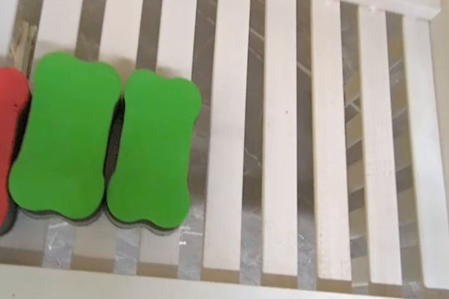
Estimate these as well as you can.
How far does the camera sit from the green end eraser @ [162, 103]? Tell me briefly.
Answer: Around 195 millimeters.
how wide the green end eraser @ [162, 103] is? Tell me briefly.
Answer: Probably around 32 millimeters.
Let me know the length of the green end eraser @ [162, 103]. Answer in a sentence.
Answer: I'd say 68 millimeters.
